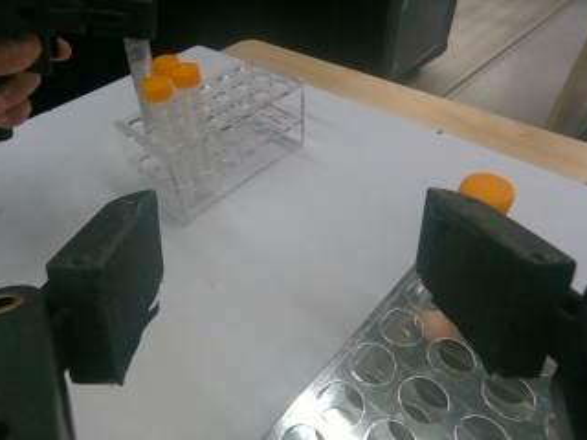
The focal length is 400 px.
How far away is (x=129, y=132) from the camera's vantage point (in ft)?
1.041

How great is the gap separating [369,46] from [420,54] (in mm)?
407

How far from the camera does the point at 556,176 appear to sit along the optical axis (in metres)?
0.370

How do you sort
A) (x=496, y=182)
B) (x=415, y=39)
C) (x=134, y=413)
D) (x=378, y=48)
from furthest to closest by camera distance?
(x=415, y=39) → (x=378, y=48) → (x=134, y=413) → (x=496, y=182)

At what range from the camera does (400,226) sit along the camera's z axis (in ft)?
1.092

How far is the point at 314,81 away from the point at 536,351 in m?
0.531

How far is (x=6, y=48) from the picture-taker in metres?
0.216

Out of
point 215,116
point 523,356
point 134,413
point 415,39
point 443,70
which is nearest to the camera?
point 523,356

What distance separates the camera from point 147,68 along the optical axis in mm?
281

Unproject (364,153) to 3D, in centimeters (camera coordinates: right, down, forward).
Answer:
(6.9, -6.6, 40.3)

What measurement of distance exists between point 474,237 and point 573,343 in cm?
2.4

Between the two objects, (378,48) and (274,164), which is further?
(378,48)

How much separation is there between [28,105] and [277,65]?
399 millimetres

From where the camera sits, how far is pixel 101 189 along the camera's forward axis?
374 millimetres

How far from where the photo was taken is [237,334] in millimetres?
266

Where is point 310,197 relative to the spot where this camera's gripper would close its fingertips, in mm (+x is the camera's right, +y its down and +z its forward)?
(15, -27, 247)

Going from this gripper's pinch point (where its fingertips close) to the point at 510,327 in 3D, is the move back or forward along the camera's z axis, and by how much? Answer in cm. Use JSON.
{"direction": "back", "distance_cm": 3.7}

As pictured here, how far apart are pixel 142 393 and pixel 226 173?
0.688 ft

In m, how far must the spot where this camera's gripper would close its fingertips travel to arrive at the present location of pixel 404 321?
0.099

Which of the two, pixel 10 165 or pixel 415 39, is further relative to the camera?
pixel 415 39

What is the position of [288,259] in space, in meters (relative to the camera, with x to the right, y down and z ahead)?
(-0.004, 0.031, 0.310)

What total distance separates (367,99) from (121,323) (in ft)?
1.633

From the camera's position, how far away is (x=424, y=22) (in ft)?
5.620

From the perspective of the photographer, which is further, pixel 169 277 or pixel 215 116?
pixel 215 116

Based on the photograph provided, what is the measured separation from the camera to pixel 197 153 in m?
0.315

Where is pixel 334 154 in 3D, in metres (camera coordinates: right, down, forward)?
(0.040, -0.065, 0.402)

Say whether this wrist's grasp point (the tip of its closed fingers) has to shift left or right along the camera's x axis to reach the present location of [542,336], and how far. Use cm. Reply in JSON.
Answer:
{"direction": "right", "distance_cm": 4.5}
